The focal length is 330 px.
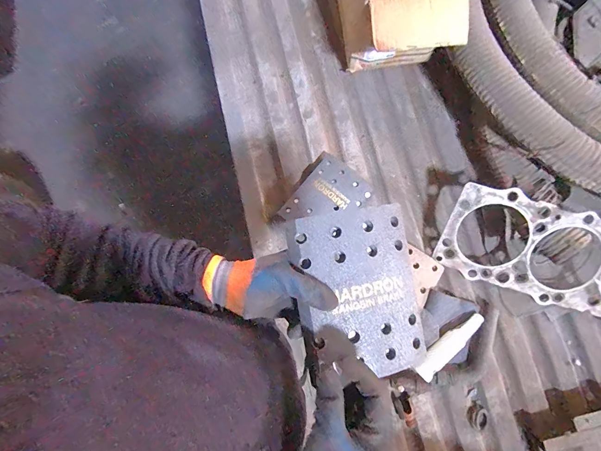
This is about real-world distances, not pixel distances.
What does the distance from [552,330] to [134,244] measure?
0.909m

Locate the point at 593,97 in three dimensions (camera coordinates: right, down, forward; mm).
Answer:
(608, -266, 688)

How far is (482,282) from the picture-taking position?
806 millimetres

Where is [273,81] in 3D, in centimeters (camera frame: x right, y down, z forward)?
(-7.5, -39.7, 91.4)

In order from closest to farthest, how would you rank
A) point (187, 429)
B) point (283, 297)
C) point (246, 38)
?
point (187, 429)
point (283, 297)
point (246, 38)

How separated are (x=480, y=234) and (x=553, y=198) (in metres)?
0.162

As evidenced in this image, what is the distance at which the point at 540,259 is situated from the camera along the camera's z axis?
0.808 meters

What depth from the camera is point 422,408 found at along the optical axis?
0.740m

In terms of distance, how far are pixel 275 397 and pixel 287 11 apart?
1.005 meters

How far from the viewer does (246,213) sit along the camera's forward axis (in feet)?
2.745

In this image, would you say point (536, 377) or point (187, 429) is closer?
point (187, 429)

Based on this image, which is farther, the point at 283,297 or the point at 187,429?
the point at 283,297

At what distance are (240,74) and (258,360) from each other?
0.809 metres

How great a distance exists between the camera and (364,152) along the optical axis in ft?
2.822

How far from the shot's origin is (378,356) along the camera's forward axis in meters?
0.391

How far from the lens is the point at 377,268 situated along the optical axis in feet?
1.301

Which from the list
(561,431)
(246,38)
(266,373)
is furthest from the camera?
(246,38)

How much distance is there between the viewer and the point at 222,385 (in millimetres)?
308

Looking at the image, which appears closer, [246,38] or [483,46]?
[483,46]

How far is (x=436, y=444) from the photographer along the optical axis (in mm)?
737

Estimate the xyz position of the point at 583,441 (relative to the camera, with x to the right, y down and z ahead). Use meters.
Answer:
(0.583, 0.445, 0.682)

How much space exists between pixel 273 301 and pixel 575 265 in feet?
2.597

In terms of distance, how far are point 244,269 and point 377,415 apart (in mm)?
197
